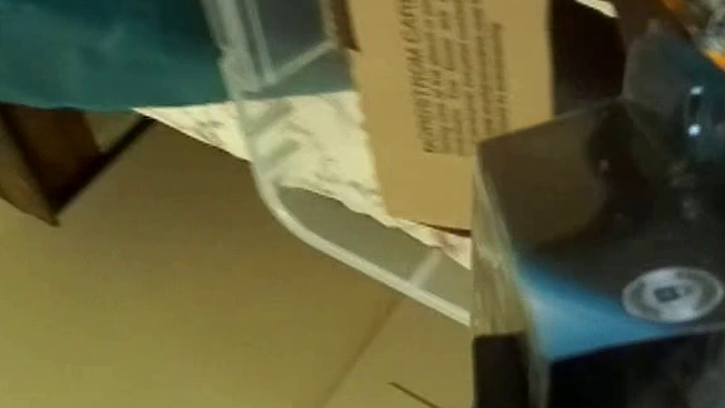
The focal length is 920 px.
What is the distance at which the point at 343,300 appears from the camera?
220.6 cm

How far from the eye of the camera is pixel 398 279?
52.3cm

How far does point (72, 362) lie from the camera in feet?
6.967

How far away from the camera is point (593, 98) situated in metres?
0.555

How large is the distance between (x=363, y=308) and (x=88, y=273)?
2.161 feet

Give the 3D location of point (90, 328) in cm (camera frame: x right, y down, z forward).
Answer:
(-62.3, 29.0, 216.6)

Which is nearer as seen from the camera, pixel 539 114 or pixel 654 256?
pixel 654 256

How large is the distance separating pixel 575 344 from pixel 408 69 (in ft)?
1.010

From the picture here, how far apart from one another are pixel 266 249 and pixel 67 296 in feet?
1.554

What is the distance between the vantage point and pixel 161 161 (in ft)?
7.964

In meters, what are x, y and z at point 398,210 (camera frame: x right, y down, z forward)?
(0.020, 0.004, 0.493)

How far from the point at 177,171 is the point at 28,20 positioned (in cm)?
199.6

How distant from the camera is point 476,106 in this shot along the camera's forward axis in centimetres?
41.6

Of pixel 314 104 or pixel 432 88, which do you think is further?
pixel 314 104

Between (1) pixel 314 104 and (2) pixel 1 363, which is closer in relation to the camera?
(1) pixel 314 104

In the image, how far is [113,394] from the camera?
2079 mm

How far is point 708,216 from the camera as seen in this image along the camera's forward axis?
136 mm

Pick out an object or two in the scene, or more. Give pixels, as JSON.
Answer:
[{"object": "package", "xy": [646, 207]}]
